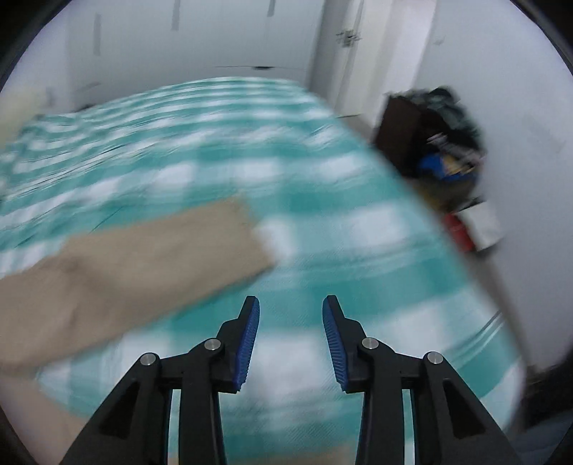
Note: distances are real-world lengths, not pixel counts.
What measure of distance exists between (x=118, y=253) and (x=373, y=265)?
38.6 centimetres

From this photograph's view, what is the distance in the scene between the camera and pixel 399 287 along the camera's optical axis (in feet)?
0.911

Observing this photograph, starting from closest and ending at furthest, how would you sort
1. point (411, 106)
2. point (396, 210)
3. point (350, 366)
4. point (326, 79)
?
point (350, 366)
point (396, 210)
point (411, 106)
point (326, 79)

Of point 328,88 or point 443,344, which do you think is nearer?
point 443,344

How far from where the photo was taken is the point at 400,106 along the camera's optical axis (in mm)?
1139

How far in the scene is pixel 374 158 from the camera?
48.1 cm

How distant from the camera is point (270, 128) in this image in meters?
0.554

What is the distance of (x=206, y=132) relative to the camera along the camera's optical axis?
1.665ft

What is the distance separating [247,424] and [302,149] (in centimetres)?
53.3

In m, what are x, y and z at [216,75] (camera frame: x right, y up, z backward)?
(-0.624, 1.441, -1.375)

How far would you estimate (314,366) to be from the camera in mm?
219

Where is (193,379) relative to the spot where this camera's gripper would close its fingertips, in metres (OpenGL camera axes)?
(-0.033, -0.008, 0.070)

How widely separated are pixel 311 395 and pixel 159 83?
2.197 m

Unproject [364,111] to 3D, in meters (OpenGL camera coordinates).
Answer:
(0.935, 1.698, -2.296)

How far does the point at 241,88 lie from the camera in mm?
865

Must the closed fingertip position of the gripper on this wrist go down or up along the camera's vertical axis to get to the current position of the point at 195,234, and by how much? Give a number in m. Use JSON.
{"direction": "up", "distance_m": 0.053}

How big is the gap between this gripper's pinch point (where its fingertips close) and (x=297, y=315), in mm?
136

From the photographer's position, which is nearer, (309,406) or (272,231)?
(309,406)

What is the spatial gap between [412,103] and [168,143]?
145.7 cm

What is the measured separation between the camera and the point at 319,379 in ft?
0.687

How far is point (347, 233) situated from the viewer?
0.331 m

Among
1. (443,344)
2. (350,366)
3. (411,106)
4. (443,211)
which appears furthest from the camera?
(443,211)

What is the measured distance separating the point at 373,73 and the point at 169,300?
112.38 inches

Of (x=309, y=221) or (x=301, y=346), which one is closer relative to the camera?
(x=301, y=346)

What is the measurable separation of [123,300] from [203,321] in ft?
0.400

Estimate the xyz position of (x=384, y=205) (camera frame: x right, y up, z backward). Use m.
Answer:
(0.164, 0.069, -0.353)

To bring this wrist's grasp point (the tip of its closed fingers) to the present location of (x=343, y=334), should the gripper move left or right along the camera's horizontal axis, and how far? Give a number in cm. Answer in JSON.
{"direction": "right", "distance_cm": 2.2}
